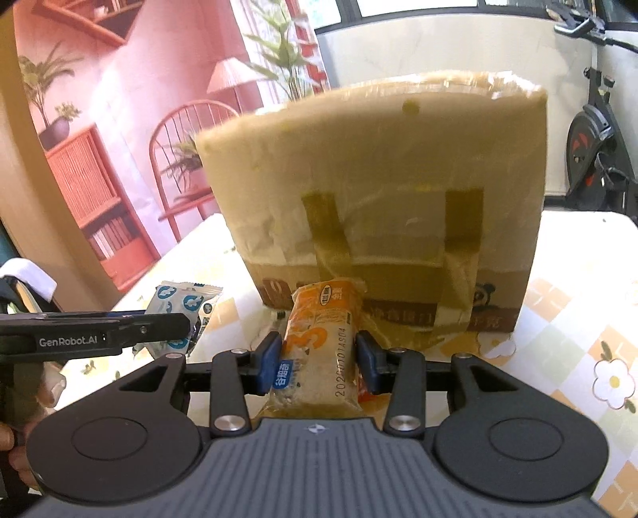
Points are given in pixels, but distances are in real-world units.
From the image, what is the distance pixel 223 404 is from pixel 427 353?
0.24 meters

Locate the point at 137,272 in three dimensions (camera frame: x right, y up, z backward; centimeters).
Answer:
(-66.5, -2.9, -96.8)

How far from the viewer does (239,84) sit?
1.00m

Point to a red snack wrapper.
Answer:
[361,391]

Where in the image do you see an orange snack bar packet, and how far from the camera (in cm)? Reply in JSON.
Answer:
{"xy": [319, 343], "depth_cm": 12.7}

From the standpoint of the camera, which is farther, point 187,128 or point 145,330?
point 187,128

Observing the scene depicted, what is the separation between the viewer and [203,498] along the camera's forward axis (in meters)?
0.03

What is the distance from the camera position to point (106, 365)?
0.35 m

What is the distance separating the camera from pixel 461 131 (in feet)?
0.51

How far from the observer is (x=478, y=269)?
0.700 ft

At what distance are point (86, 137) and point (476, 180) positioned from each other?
3.540ft

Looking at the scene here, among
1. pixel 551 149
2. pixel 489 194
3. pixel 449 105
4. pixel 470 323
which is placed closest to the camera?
pixel 449 105

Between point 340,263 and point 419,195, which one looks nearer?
point 419,195

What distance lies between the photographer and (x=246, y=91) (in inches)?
40.39

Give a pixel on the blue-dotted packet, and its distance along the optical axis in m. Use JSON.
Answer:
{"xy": [184, 303], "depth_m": 0.195}

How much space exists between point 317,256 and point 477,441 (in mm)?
230

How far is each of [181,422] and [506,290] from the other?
250mm

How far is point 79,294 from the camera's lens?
0.96 metres

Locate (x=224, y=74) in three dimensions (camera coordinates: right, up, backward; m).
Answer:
(-0.355, 0.733, -0.943)

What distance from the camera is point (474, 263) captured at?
0.20 meters

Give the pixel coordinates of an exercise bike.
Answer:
[594, 132]
